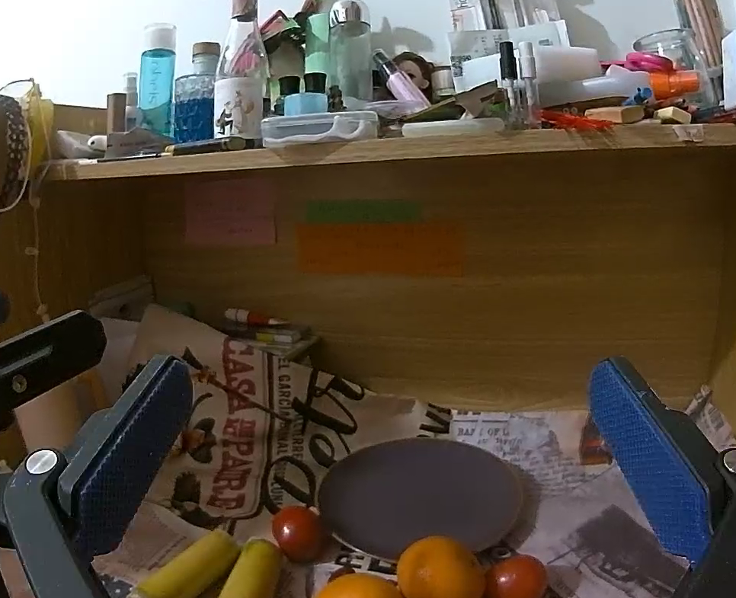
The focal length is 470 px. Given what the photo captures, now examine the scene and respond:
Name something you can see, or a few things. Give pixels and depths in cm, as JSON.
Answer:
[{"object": "white toothbrush pack", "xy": [465, 8], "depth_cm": 41.2}]

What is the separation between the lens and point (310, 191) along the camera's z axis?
0.56 m

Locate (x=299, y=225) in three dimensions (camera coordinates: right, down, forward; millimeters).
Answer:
(-85, -90, 577)

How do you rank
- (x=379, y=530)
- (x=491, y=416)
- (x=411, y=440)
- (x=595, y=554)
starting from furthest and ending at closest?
(x=491, y=416)
(x=411, y=440)
(x=379, y=530)
(x=595, y=554)

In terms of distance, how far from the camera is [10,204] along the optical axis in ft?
1.28

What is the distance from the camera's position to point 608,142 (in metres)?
0.26

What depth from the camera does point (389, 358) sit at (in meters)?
0.59

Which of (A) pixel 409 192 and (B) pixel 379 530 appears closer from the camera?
(B) pixel 379 530

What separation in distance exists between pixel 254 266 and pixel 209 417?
207 millimetres

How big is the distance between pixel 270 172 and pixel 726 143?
19.65 inches

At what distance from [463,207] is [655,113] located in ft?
0.88

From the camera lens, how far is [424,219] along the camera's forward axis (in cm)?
52.7

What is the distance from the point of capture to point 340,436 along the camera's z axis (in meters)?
0.54

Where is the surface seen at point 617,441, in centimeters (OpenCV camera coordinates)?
(5.4, 3.3, 9.1)

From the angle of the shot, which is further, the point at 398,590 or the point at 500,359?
the point at 500,359

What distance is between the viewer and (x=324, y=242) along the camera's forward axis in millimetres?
572

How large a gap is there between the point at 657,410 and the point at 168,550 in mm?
409

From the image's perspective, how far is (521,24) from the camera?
402 millimetres
